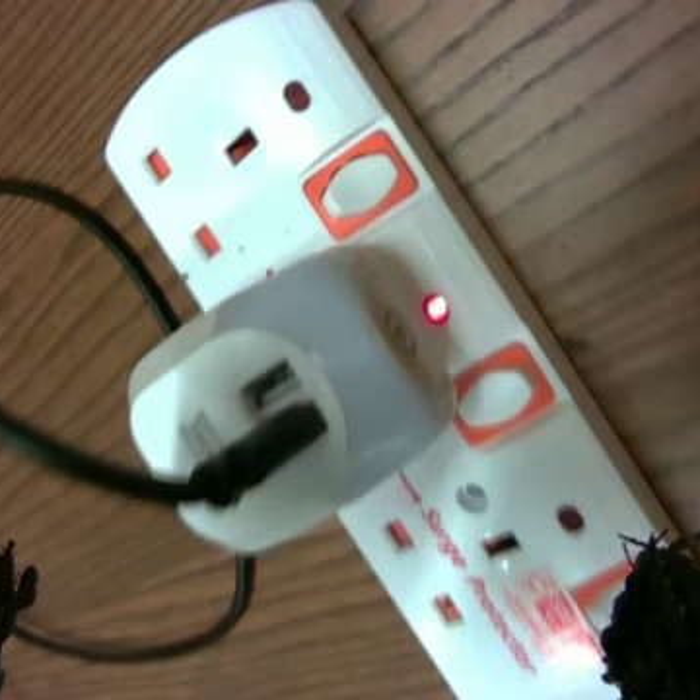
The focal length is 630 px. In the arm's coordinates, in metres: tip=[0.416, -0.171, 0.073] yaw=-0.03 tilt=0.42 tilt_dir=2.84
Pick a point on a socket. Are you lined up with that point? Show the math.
Socket: pixel (483, 448)
Where the gripper would land: (381, 491)
Gap right in the image ≈ 0.013 m
Gap up in the image ≈ -0.002 m
Image right, in the arm's axes = (cos(yaw), sin(yaw)) = (cos(-0.03), sin(-0.03)) = (1.000, -0.030)
Image up, in the arm's axes = (-sin(yaw), cos(yaw)) = (0.030, 1.000)
Move = gap right × image right + gap up × image up = 0.013 × (1.000, -0.030) + (-0.002) × (0.030, 1.000) = (0.013, -0.002) m
New position = tip + move = (0.416, -0.171) + (0.013, -0.002) = (0.429, -0.173) m
Distance to move = √(0.013² + (-0.002)²) = 0.013 m
Lined up (within 0.02 m)? 0.013 < 0.02, so yes
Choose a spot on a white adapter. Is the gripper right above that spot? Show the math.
White adapter: pixel (310, 399)
Where the gripper would land: (381, 491)
Gap right in the image ≈ -0.013 m
Gap up in the image ≈ 0.019 m
Image right, in the arm's axes = (cos(yaw), sin(yaw)) = (cos(-0.03), sin(-0.03)) = (1.000, -0.030)
Image up, in the arm's axes = (-sin(yaw), cos(yaw)) = (0.030, 1.000)
Move = gap right × image right + gap up × image up = -0.013 × (1.000, -0.030) + 0.019 × (0.030, 1.000) = (-0.012, 0.019) m
New position = tip + move = (0.416, -0.171) + (-0.012, 0.019) = (0.404, -0.152) m
Distance to move = √((-0.012)² + 0.019²) = 0.022 m
Lined up (within 0.02 m)? 0.022 ≥ 0.02, so no
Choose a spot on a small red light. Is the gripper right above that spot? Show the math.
Small red light: pixel (438, 308)
Where the gripper would land: (381, 491)
Gap right in the image ≈ 0.001 m
Gap up in the image ≈ 0.028 m
Image right, in the arm's axes = (cos(yaw), sin(yaw)) = (cos(-0.03), sin(-0.03)) = (1.000, -0.030)
Image up, in the arm's axes = (-sin(yaw), cos(yaw)) = (0.030, 1.000)
Move = gap right × image right + gap up × image up = 0.001 × (1.000, -0.030) + 0.028 × (0.030, 1.000) = (0.002, 0.028) m
New position = tip + move = (0.416, -0.171) + (0.002, 0.028) = (0.418, -0.143) m
Distance to move = √(0.002² + 0.028²) = 0.028 m
Lined up (within 0.02 m)? 0.028 ≥ 0.02, so no
